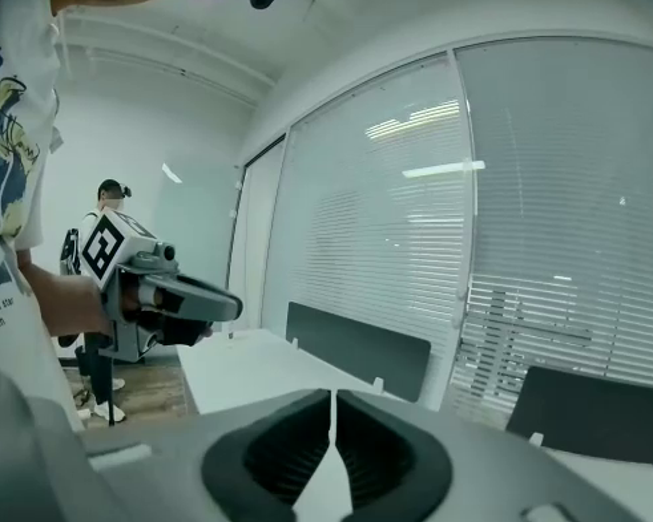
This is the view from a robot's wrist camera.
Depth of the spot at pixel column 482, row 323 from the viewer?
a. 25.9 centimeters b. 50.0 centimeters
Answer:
b. 50.0 centimeters
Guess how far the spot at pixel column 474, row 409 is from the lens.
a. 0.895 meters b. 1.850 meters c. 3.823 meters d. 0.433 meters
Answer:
d. 0.433 meters
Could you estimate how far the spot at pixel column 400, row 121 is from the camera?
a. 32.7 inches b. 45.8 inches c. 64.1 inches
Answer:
a. 32.7 inches
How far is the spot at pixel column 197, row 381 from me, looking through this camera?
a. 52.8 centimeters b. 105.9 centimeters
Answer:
a. 52.8 centimeters
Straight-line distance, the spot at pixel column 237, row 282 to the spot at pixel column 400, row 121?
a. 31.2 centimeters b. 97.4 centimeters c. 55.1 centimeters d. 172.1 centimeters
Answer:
d. 172.1 centimeters
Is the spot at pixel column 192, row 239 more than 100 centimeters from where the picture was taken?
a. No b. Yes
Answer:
b. Yes
